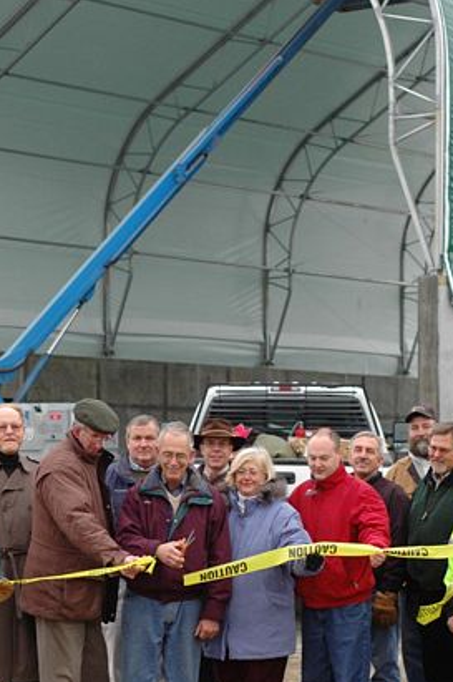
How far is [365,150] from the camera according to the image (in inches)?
1163

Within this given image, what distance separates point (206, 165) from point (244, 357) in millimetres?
4310

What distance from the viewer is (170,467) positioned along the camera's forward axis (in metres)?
7.15

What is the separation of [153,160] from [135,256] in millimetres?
1916

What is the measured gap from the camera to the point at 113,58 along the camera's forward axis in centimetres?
2476

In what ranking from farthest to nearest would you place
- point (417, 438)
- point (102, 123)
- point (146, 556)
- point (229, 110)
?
1. point (102, 123)
2. point (229, 110)
3. point (417, 438)
4. point (146, 556)

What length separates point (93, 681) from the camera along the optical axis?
23.7 ft

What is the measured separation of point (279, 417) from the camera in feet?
48.1

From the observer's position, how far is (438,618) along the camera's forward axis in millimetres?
7450

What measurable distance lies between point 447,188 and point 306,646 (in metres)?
8.90

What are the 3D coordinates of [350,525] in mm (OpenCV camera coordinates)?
(639, 946, 7339)

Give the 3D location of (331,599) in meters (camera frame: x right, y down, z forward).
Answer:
(0.53, 1.31, 7.25)

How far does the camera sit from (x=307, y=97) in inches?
1074

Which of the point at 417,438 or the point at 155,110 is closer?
the point at 417,438

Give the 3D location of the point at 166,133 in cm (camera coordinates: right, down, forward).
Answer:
(-114, -396, 2721)

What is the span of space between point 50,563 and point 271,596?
112 centimetres

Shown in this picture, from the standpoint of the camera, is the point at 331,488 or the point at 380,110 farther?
the point at 380,110

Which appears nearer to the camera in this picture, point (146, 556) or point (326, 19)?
point (146, 556)

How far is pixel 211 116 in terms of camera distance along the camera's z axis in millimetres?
27333

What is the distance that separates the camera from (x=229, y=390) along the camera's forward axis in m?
14.7

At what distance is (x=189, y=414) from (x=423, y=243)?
1438cm

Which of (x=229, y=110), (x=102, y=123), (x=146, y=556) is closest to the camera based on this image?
(x=146, y=556)

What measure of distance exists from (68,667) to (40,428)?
14.4 metres
